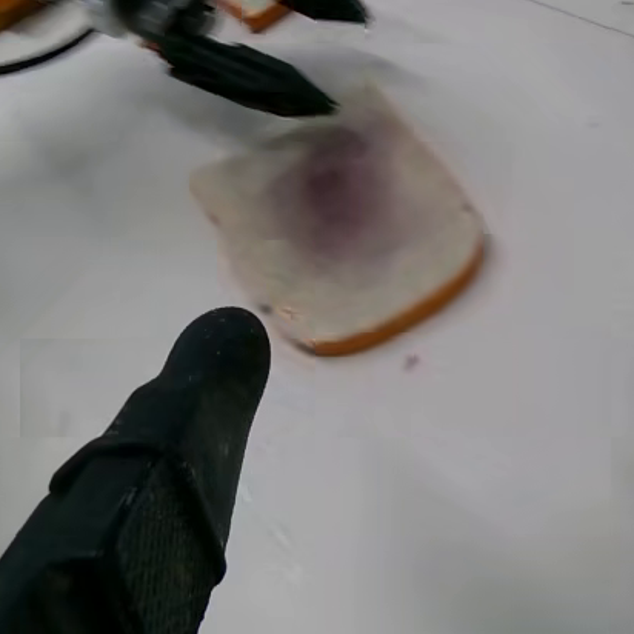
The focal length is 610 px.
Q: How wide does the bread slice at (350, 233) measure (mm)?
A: roughly 102 mm
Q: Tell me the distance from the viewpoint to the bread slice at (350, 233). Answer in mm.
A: It's roughly 258 mm from the lens.
